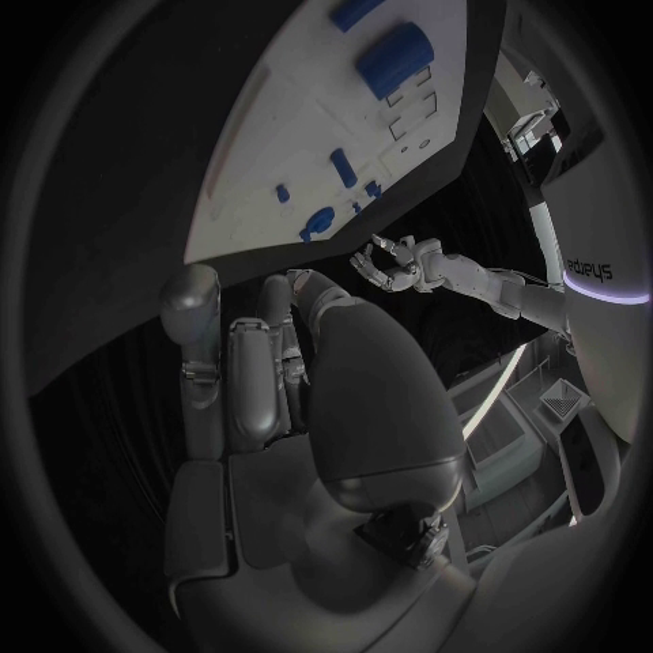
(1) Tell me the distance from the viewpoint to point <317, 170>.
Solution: 7.4 in
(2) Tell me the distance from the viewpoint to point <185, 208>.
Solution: 5.5 in
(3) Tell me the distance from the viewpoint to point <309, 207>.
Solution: 10.7 in
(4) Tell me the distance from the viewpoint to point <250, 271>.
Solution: 15.0 in
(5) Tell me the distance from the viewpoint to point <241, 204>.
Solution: 6.5 in
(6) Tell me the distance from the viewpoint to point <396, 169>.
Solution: 11.4 in
